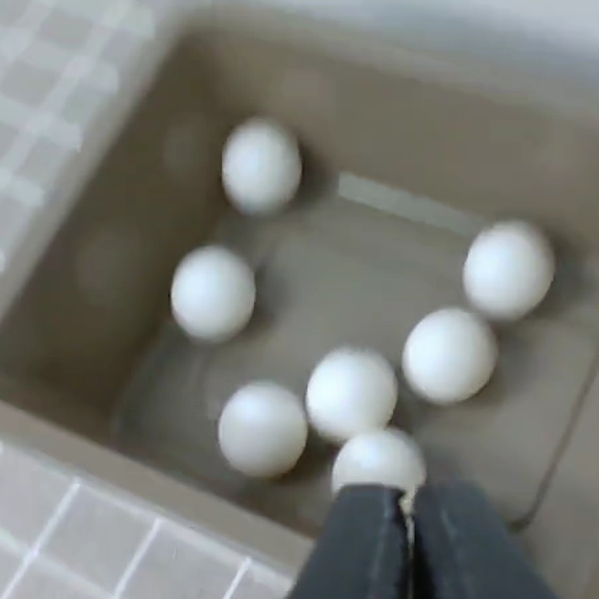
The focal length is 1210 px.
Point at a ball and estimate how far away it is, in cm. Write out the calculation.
Location: (211, 296)
Opposite edges: (212, 246), (212, 341)
Size in the image = 341 - 246 = 95 px
True size ≈ 4.7 cm
Depth = focal length × true size / size in the image = 1210 × 4.7 / 95 = 59.9 cm
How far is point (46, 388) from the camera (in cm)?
54.9
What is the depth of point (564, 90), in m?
0.520
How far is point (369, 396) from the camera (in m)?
0.537
